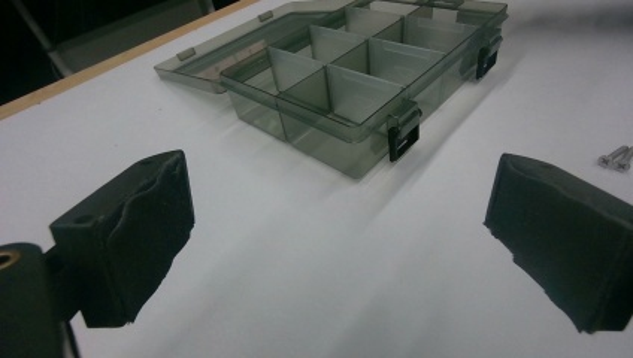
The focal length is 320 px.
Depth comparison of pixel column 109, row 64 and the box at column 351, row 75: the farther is pixel column 109, row 64.
